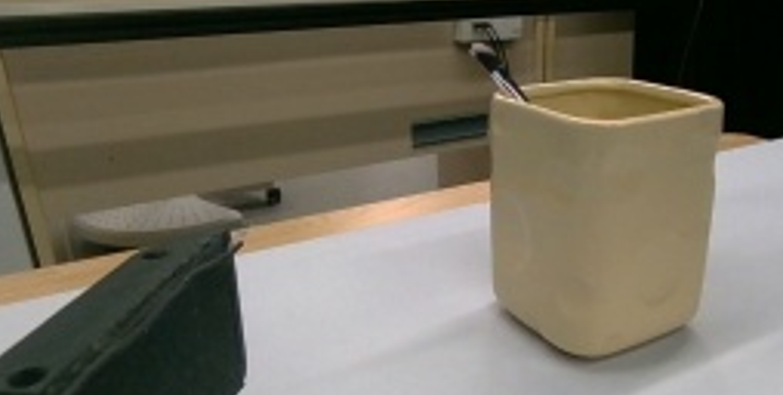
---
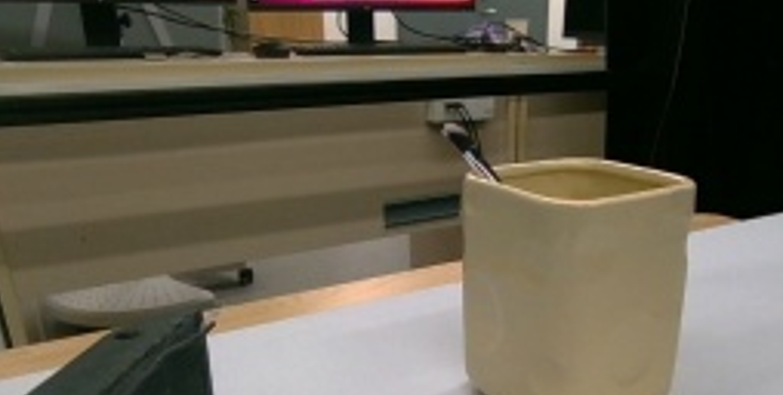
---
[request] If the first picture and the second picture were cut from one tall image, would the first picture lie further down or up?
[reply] down
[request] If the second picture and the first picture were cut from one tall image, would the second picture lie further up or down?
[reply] up
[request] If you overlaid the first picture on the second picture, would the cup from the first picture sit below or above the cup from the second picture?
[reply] above
